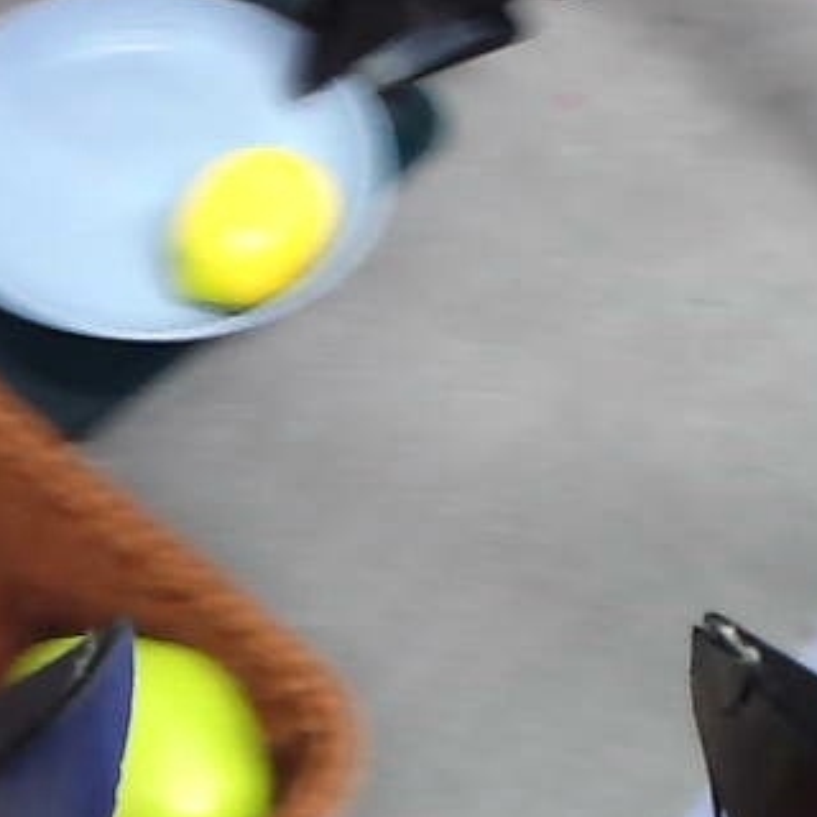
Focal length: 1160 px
Q1. Provide the 3D position vector of the lemon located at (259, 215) in the camera's frame, axes x right, y down, z forward, in mm.
A1. -64, -84, 467

Q2. The camera defines the axes x right, y down, z forward. What's the position of the green apple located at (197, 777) relative to it in mm?
A2. -64, 103, 337

